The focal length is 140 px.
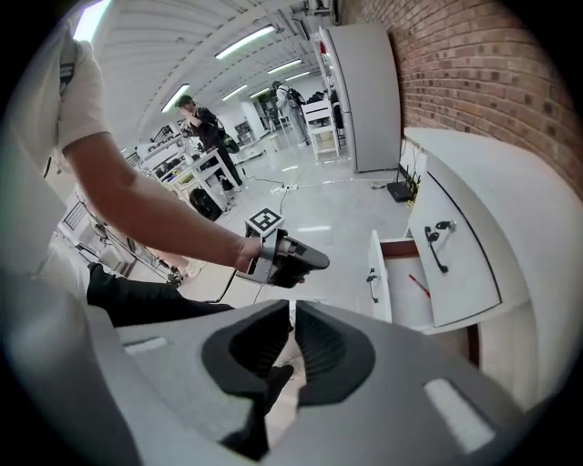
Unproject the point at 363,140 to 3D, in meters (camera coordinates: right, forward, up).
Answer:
(0.743, 1.187, 0.948)

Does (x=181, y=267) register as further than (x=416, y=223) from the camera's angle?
Yes

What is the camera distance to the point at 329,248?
3.151 feet

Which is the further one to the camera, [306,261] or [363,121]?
[363,121]

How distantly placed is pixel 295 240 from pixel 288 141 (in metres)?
3.96

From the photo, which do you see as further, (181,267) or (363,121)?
(181,267)

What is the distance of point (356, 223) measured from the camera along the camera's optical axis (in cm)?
102.2

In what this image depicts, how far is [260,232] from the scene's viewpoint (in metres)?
0.27

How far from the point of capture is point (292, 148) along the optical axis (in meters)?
3.01

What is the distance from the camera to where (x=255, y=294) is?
908 millimetres

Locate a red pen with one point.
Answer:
[419,284]

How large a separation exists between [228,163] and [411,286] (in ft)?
8.26

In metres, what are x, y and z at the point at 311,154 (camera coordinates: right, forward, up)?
(0.361, 2.354, 1.439)

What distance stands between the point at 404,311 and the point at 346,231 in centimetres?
71.1

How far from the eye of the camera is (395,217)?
36.45 inches

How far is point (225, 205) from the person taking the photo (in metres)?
1.96

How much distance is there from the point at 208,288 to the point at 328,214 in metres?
1.28

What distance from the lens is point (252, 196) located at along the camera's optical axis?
75.57 inches
